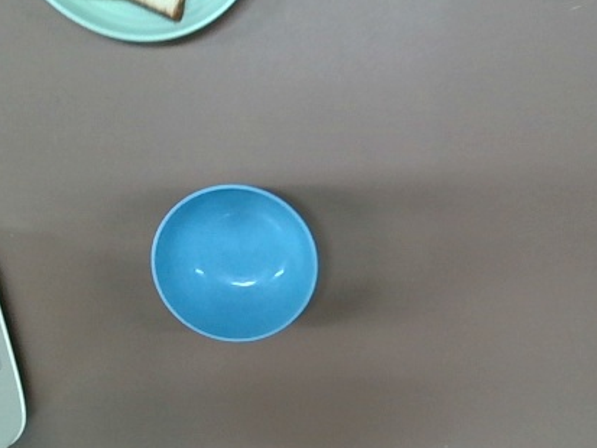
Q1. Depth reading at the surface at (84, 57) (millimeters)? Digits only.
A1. 477

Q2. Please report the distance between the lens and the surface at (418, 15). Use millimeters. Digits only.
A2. 462

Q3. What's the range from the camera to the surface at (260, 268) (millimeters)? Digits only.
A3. 501

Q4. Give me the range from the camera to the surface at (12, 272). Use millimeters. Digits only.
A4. 524

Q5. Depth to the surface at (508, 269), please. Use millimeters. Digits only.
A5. 512

